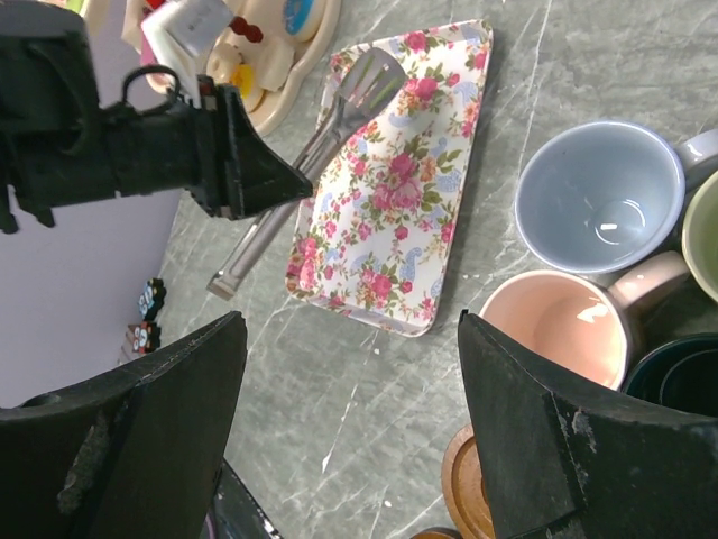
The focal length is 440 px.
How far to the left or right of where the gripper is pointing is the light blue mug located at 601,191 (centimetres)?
15.7 centimetres right
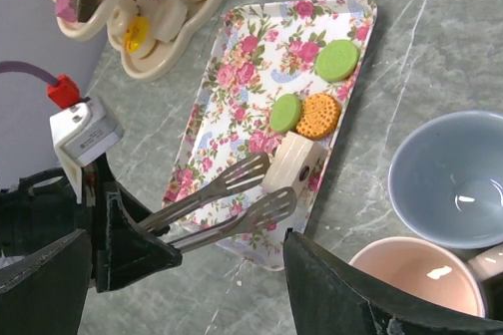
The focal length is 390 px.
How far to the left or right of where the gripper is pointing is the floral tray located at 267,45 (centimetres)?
8.5 centimetres right
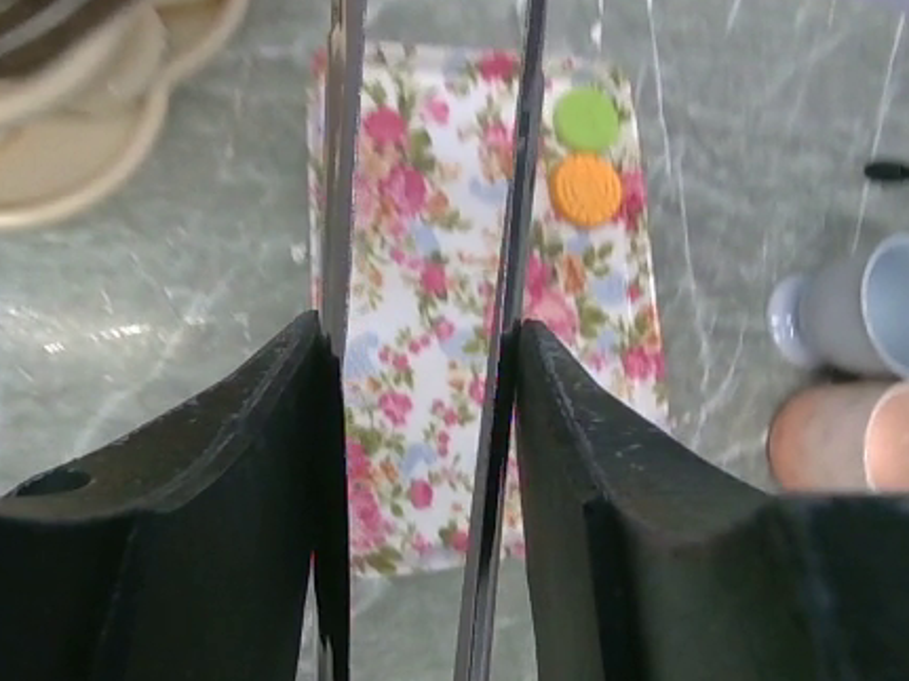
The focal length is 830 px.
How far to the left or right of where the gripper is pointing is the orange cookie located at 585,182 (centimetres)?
8.1 centimetres right
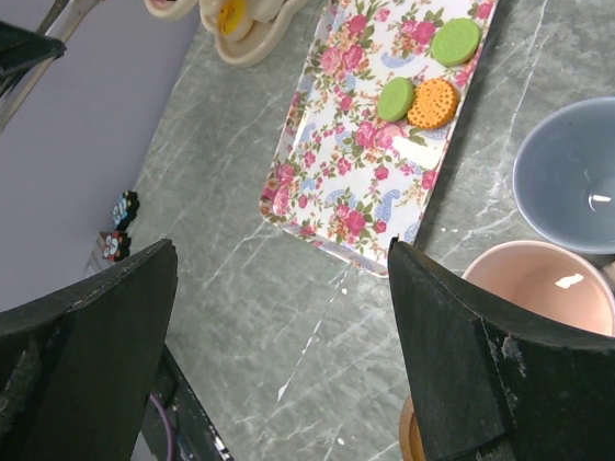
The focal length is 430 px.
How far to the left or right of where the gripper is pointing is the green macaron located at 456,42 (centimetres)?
14.9 centimetres right
